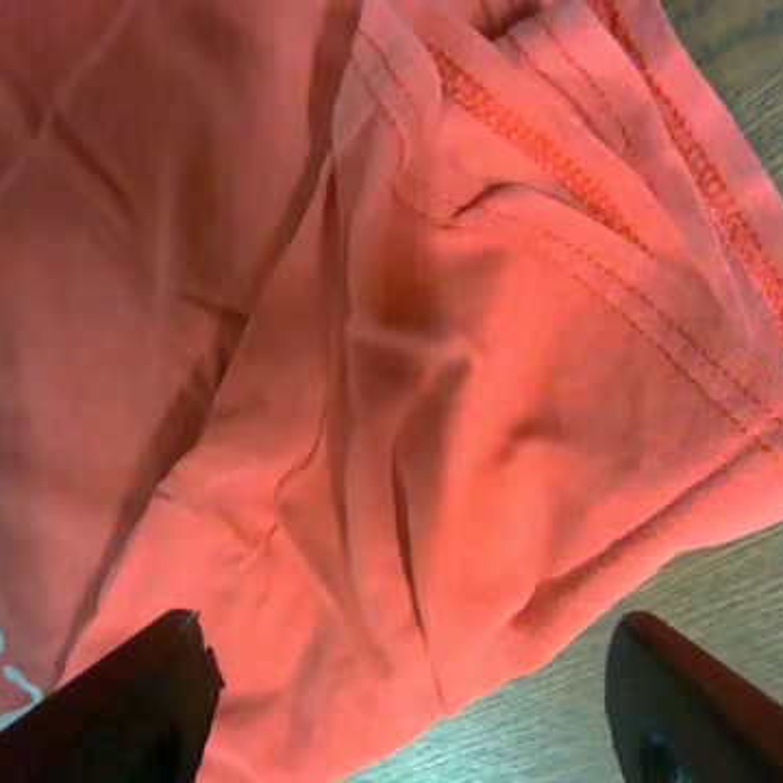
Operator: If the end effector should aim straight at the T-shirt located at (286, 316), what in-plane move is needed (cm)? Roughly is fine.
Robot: left by 4 cm, up by 1 cm
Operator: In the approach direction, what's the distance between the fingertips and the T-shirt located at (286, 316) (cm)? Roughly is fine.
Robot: about 12 cm
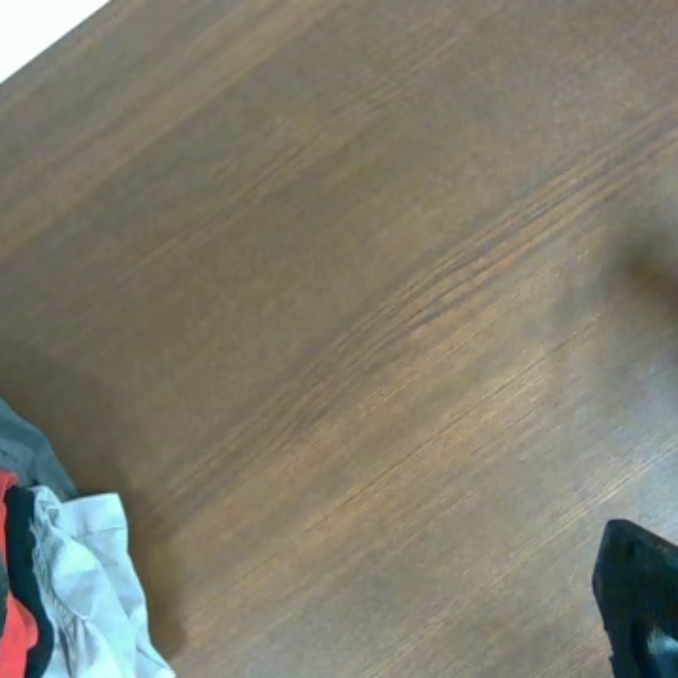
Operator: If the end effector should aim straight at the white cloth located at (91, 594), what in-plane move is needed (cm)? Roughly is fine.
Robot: left by 14 cm, down by 26 cm
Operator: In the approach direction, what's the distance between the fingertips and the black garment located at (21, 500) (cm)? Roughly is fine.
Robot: about 26 cm
